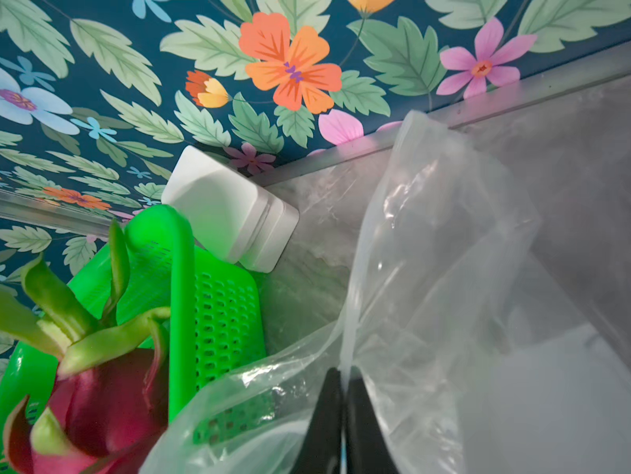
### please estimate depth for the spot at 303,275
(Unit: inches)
9.5 inches.

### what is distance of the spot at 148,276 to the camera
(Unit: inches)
10.4 inches.

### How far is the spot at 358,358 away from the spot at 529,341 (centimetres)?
9.7 centimetres.

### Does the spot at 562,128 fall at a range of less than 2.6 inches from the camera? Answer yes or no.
No.

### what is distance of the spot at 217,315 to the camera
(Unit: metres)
0.191 metres.

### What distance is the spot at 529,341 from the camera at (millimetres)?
135 millimetres.

